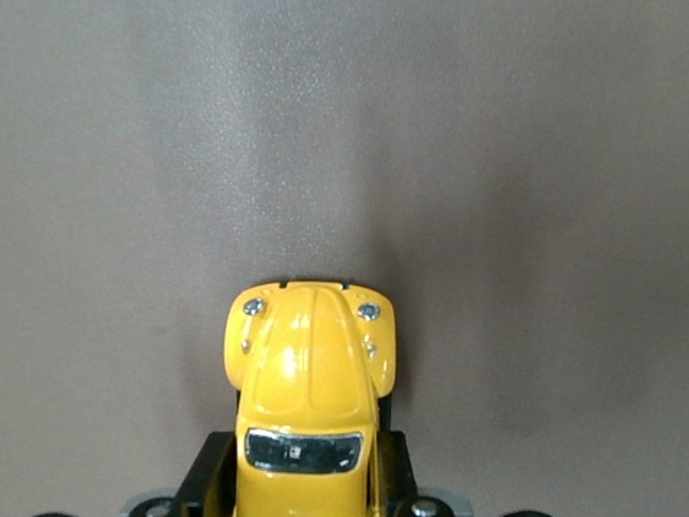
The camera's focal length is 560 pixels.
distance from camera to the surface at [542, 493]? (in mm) The depth is 169 millimeters.
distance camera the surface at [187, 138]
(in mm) Roughly 156 millimeters from the viewpoint.
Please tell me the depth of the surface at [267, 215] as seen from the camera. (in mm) It's about 159 millimeters away.
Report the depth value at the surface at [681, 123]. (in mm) 146 millimeters.
